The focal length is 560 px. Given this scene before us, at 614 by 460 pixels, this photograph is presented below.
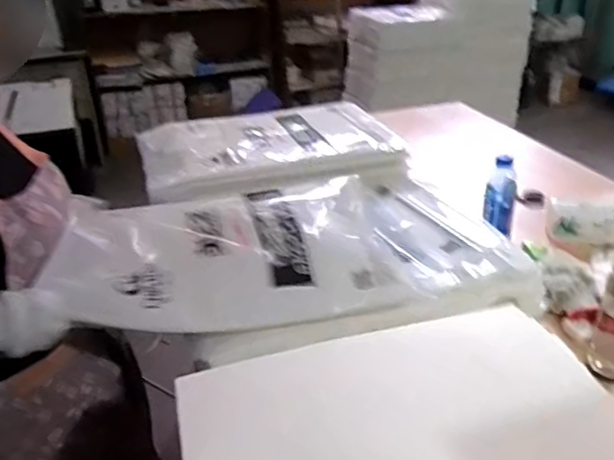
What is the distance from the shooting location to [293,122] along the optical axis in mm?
1513

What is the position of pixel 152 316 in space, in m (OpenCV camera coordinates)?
(-0.223, 0.126, 0.834)

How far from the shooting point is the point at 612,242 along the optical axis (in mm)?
1207

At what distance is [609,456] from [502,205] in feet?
2.285

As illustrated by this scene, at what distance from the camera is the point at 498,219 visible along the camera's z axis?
1.223 metres

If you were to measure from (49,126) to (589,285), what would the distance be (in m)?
2.187

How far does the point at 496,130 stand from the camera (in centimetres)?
190.3

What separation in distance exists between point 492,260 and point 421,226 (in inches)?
7.19

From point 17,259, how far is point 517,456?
69.2cm

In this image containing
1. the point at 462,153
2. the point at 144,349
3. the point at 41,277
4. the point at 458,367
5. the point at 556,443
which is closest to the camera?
the point at 556,443

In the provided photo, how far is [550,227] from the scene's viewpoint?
127.2cm

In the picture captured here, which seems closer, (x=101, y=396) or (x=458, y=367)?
(x=458, y=367)

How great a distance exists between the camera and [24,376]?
2.884 ft

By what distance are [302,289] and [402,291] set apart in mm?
164

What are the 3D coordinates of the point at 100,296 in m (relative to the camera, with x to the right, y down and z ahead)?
(-0.291, 0.094, 0.820)

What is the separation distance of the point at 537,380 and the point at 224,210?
58.9 cm

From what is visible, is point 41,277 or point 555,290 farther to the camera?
point 555,290

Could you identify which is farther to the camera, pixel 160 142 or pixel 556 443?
pixel 160 142

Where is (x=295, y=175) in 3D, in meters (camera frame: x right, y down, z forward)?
(-0.026, -0.123, 1.281)

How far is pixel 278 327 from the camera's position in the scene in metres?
0.875

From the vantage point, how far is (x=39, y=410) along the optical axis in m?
0.897

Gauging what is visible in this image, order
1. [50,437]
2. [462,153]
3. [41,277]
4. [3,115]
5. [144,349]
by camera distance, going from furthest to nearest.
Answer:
[3,115]
[462,153]
[144,349]
[50,437]
[41,277]

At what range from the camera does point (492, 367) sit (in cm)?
72.9
